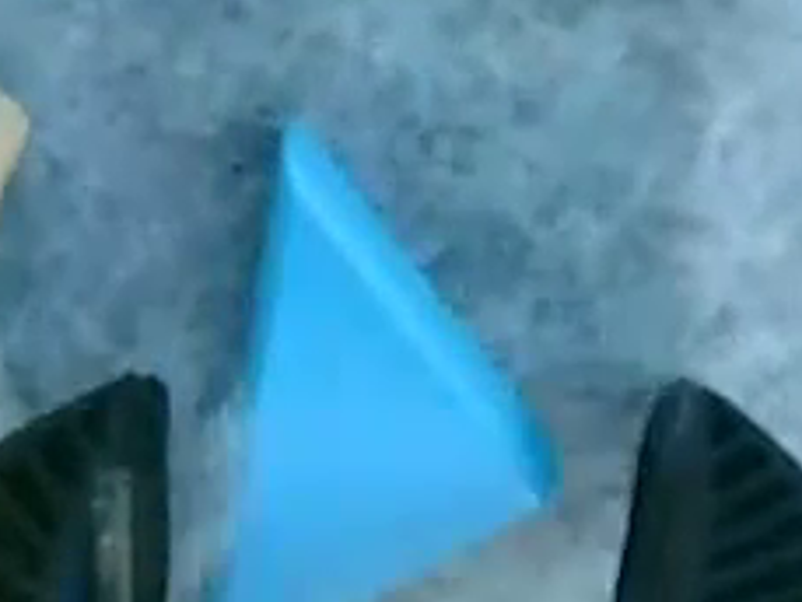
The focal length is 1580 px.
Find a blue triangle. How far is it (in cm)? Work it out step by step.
Pixel: (393, 446)
Opposite edges: (251, 402), (551, 450)
Size in the image = √((551 - 251)² + (450 - 402)²) = 304 px
Actual size ≈ 2.4 cm
Distance = focal length · actual size / size in the image = 1580 · 2.4 / 304 = 12.5 cm
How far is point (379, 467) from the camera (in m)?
0.115
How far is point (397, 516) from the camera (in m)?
0.117
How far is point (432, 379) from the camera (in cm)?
11.1
